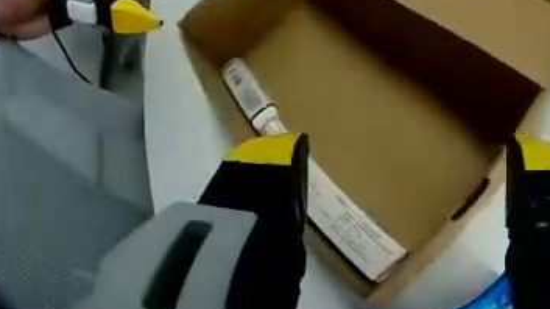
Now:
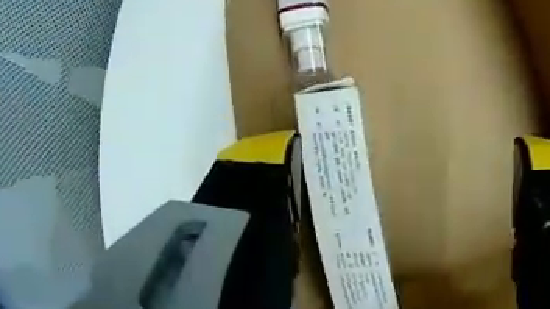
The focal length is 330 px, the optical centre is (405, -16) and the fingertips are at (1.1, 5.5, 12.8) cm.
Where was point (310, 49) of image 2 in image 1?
[277, 130]
